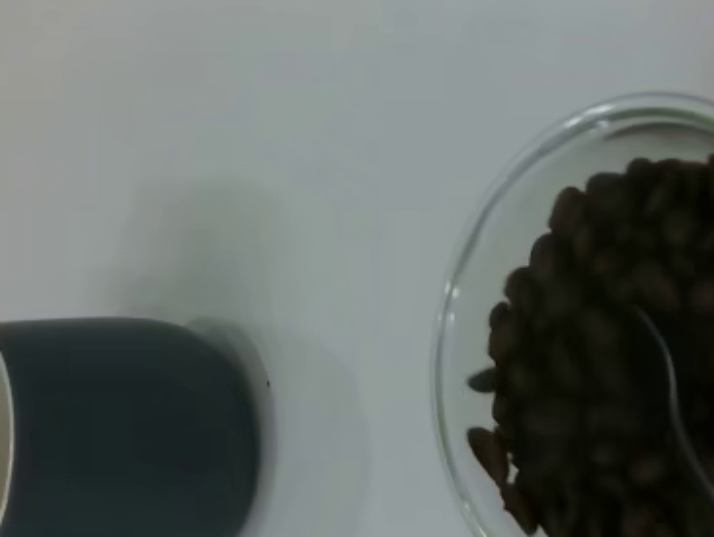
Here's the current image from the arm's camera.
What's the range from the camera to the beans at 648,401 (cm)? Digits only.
19.8

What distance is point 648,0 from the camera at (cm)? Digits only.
29.6

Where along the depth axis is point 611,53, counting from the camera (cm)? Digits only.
30.3

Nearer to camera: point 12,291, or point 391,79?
point 391,79

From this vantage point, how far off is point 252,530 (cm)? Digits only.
39.8

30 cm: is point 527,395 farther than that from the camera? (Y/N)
N

